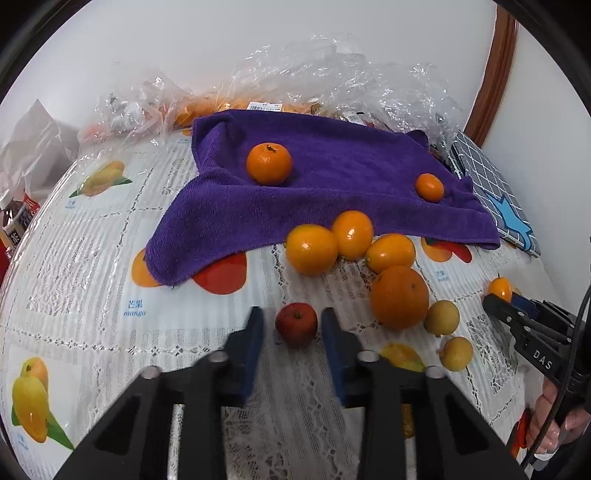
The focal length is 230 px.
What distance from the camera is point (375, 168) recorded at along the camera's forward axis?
27.4cm

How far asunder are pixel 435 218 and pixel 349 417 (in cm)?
18.9

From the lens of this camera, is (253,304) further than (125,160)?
No

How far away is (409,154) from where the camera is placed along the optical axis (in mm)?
324

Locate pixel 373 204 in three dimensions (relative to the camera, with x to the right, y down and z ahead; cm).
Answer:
(6.3, -4.0, 16.6)

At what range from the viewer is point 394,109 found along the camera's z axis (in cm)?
34.2

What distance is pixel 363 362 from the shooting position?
73 millimetres

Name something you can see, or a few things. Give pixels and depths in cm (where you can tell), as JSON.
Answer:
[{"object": "small red fruit", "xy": [296, 323], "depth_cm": 11.1}, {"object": "purple towel", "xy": [332, 185]}, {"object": "tablecloth", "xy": [92, 259]}]

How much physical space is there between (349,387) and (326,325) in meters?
0.039

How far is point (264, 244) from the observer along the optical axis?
0.162 meters

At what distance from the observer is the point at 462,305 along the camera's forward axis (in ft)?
0.518

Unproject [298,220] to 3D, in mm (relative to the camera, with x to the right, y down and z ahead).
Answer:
(5, -25, 160)

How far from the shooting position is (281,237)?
0.543 feet

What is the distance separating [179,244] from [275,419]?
0.113m

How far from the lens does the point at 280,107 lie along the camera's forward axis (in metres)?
0.308

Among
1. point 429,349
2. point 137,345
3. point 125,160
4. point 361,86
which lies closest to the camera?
point 137,345

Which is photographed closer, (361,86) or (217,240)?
(217,240)

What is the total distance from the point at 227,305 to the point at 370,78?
46.0 centimetres
